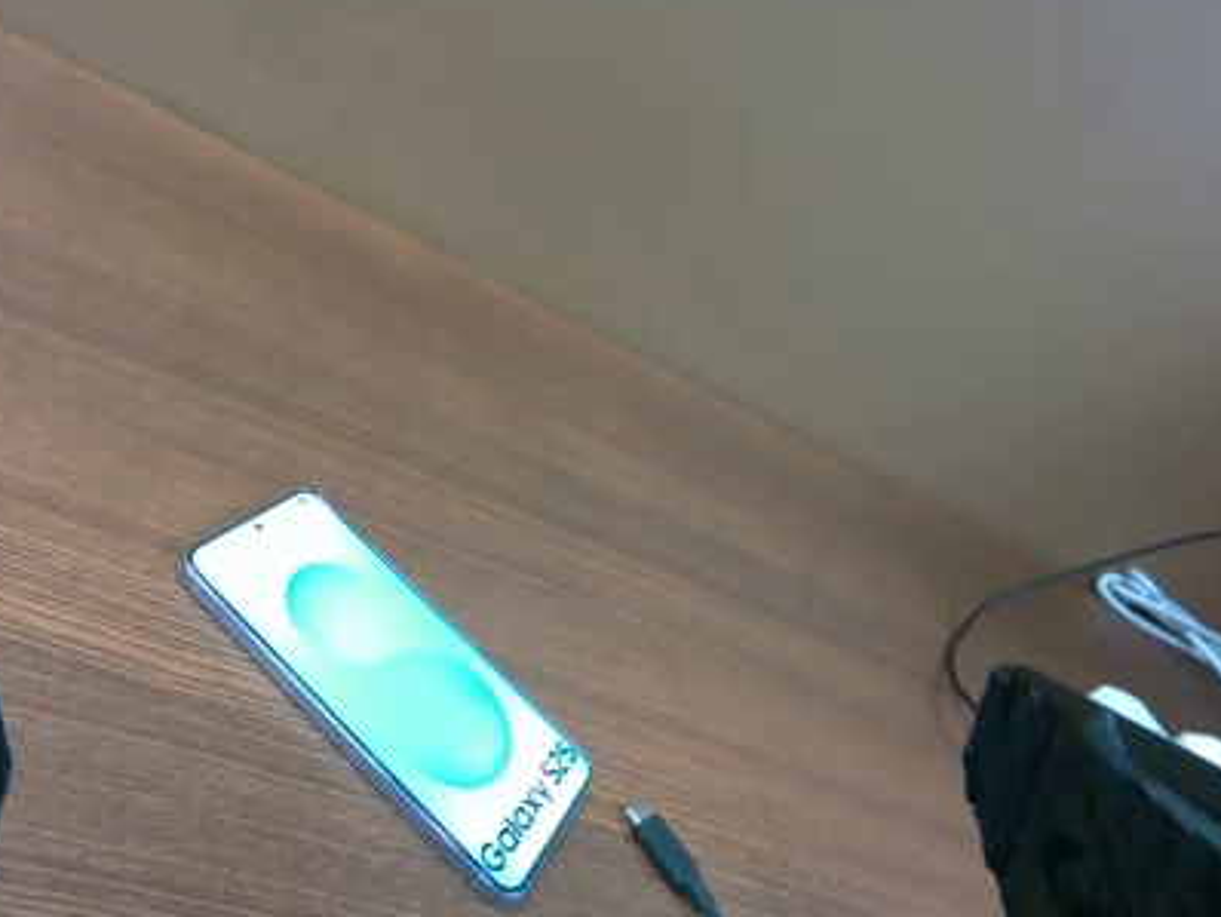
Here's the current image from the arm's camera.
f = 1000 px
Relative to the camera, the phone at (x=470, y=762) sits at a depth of 31 cm.
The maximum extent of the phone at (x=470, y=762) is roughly 14 cm.
